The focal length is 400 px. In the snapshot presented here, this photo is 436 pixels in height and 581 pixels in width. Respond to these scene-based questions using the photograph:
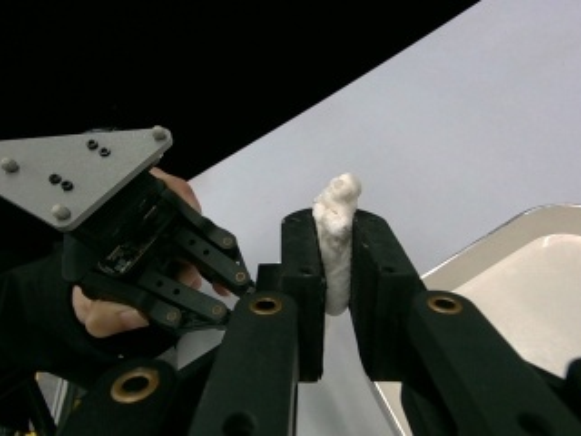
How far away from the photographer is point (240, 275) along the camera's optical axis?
0.20m

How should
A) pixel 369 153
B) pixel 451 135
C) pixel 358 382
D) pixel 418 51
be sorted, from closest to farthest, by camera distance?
1. pixel 358 382
2. pixel 451 135
3. pixel 369 153
4. pixel 418 51

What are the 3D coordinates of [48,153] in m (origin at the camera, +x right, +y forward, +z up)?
(-0.103, 0.168, 0.027)

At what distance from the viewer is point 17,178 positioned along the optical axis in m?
0.16

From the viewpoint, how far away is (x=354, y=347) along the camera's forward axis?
0.24 m

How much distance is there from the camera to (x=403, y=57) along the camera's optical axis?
1.612ft

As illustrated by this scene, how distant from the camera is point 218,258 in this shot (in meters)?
0.21

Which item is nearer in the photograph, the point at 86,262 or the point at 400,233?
the point at 86,262

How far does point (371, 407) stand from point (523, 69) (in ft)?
1.07

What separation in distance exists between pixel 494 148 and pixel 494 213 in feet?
0.23

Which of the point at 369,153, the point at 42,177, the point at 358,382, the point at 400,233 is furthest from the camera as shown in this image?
the point at 369,153

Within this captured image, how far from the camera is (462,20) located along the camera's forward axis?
1.601 ft

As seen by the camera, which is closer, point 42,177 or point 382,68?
point 42,177

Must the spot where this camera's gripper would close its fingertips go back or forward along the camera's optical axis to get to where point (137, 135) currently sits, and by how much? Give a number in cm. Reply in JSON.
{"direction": "forward", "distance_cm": 6.2}

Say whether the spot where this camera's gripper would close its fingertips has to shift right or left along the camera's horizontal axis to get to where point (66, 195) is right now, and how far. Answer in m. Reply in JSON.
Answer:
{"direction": "left", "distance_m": 0.100}

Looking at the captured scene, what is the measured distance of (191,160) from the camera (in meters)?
1.15

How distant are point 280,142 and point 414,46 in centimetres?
21.4

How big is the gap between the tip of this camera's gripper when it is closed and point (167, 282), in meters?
0.12

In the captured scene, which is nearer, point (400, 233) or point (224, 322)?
point (224, 322)

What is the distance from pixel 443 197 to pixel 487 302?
0.318 ft

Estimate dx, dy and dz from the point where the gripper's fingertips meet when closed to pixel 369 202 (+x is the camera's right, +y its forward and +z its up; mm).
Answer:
(55, 213, 19)

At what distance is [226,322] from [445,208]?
0.18m

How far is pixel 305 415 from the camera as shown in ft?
0.73

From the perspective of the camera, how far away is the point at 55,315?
294mm

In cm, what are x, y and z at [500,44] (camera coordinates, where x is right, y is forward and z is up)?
(21.9, 40.6, 18.1)

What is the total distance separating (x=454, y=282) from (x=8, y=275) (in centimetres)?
34.6

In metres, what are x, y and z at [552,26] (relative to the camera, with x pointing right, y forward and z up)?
(0.259, 0.382, 0.189)
